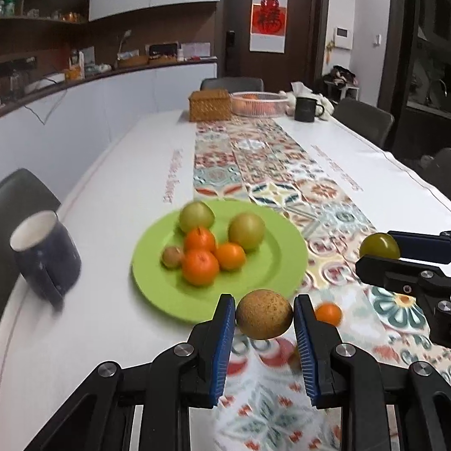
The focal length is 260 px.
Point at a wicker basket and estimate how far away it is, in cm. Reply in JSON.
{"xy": [209, 104], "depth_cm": 85.2}
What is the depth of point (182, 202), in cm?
43.4
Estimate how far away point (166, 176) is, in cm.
51.2
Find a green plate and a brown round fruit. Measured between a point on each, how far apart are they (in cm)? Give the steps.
Green plate: pixel (277, 266), depth ≈ 31.3 cm
Brown round fruit: pixel (263, 311), depth ≈ 11.5 cm
Difference in the image plane ≈ 1.7 cm
Depth difference = 31.3 - 11.5 = 19.8 cm
Straight-line distance = sqrt(difference in the image plane^2 + depth difference^2) = sqrt(1.7^2 + 19.8^2) = 19.9 cm
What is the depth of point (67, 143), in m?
1.04
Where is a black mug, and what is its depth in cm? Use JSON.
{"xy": [43, 247], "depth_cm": 21.6}
